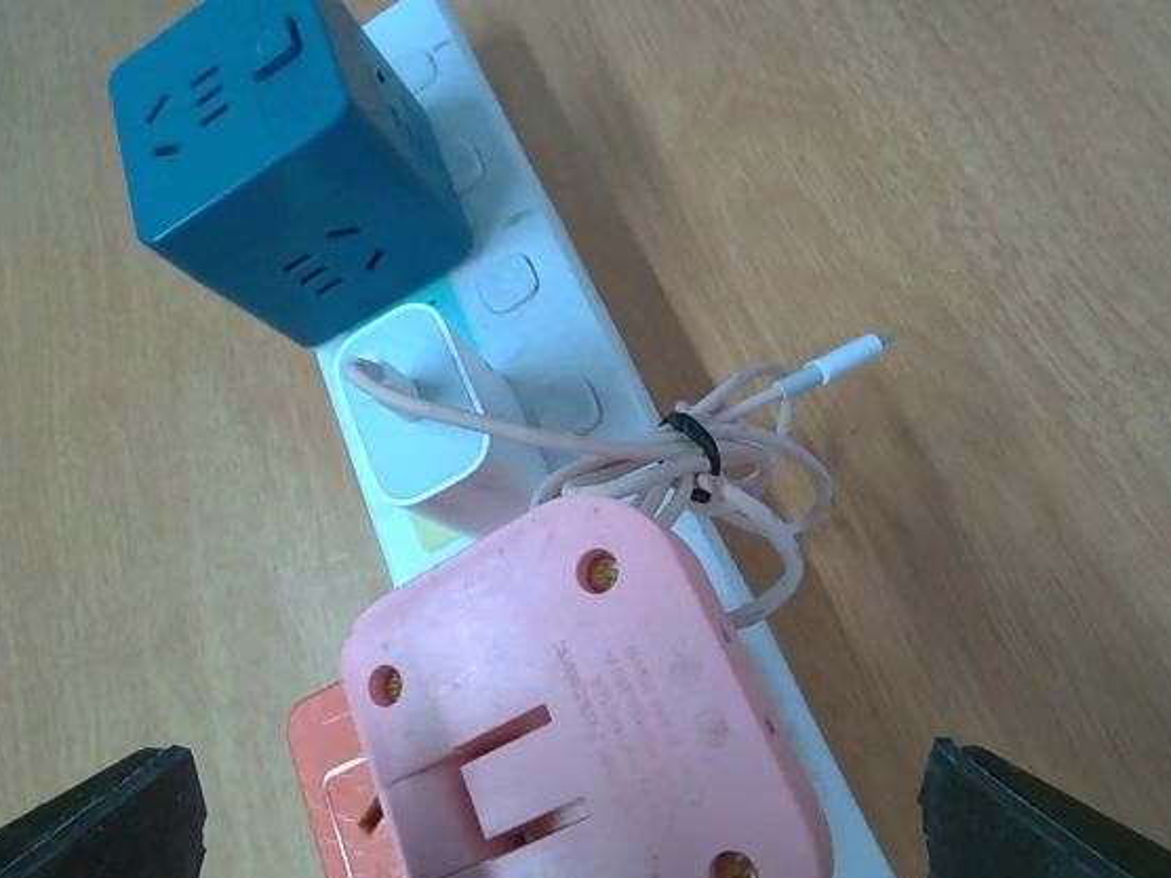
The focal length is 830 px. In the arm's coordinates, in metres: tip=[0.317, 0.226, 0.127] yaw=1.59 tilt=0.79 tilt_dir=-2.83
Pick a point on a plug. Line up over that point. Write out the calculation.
Plug: at (287, 173)
Spot straight below the gripper: (578, 790)
Gap right in the image: about -0.071 m
Gap up in the image: about 0.124 m
Image right, in the arm's axes = (cos(yaw), sin(yaw)) = (cos(1.59), sin(1.59)) = (-0.019, 1.000)
Image up, in the arm's axes = (-sin(yaw), cos(yaw)) = (-1.000, -0.019)
Move = gap right * image right + gap up * image up = -0.071 * (-0.019, 1.000) + 0.124 * (-1.000, -0.019) = (-0.123, -0.073) m
Goal = tip + move = (0.317, 0.226) + (-0.123, -0.073) = (0.194, 0.153) m
Length of the move = sqrt((-0.123)^2 + (-0.073)^2) = 0.143 m
Lined up to begin with (within 0.02 m)? 0.143 >= 0.02, so no
